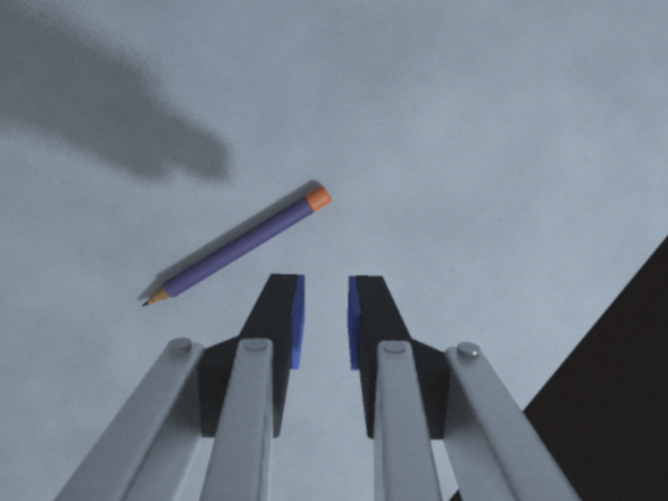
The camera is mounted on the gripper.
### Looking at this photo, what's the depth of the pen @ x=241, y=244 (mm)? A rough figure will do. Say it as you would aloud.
Two hundred sixteen millimetres.

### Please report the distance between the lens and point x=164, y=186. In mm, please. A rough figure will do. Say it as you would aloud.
Two hundred seventeen millimetres.

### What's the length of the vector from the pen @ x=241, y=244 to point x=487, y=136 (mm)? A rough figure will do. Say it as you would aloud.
One hundred twenty-seven millimetres.

